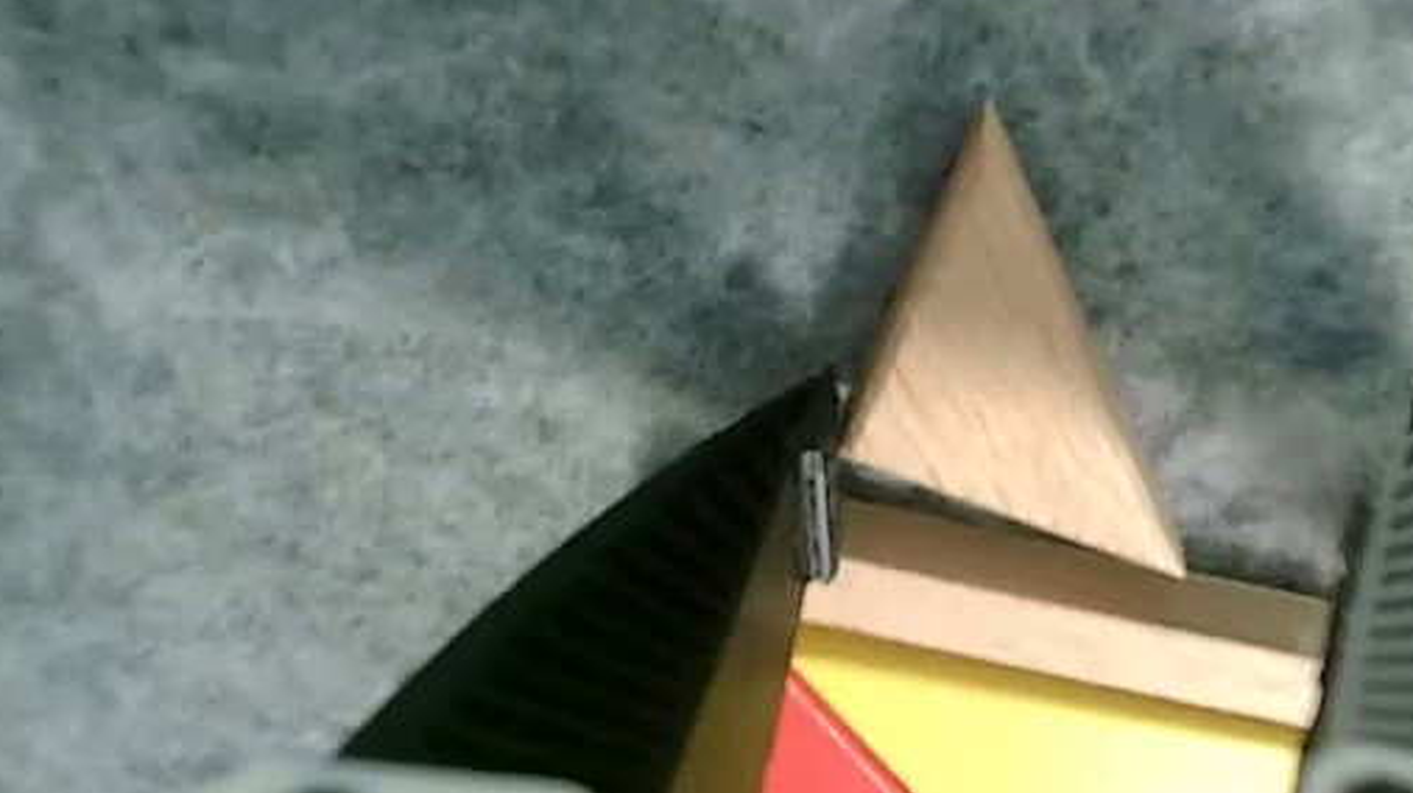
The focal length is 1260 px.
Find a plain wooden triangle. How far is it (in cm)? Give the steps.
Location: (989, 409)
Opposite edges: (847, 439), (1089, 338)
Size in pixels = sqrt((1089 - 847)**2 + (439 - 338)**2) = 262 px
True size ~ 2.5 cm
Distance = focal length * true size / size in pixels = 1260 * 2.5 / 262 = 12.0 cm
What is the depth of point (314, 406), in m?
0.127
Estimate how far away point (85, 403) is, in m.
0.128
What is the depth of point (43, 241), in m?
0.120
